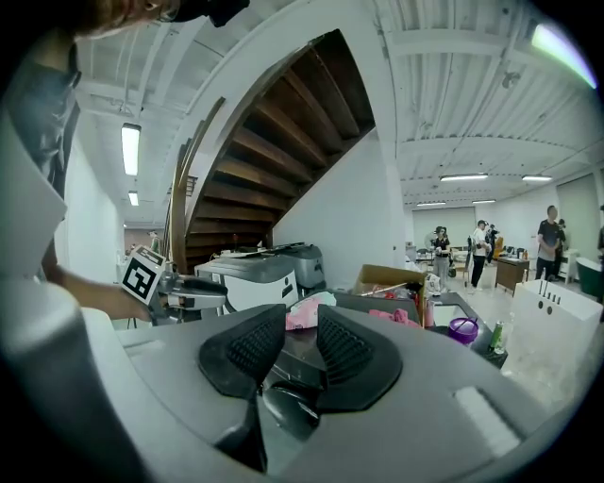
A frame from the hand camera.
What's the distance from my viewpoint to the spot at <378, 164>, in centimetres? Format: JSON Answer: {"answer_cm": 145.7}
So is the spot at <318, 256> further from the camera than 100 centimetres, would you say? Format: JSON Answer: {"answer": true}
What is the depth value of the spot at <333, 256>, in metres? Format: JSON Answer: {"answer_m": 1.759}
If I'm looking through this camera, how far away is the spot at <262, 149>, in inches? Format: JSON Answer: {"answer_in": 41.5}
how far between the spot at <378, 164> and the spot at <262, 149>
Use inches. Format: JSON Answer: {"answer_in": 51.1}
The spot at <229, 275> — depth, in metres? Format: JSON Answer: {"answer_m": 0.740}
